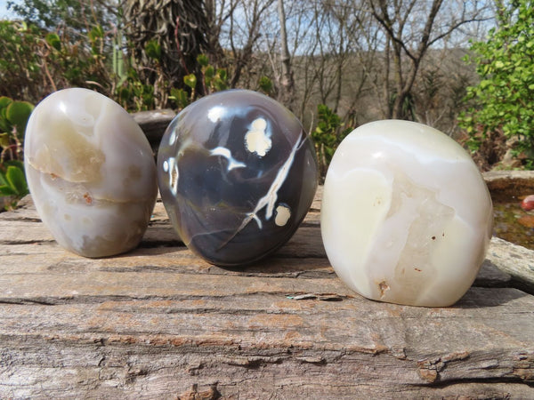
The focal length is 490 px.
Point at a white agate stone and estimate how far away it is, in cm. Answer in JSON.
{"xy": [405, 214], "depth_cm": 25.7}
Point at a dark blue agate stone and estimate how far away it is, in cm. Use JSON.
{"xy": [236, 175], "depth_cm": 28.2}
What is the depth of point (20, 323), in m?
0.261
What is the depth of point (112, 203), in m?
0.314
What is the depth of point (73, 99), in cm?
30.6
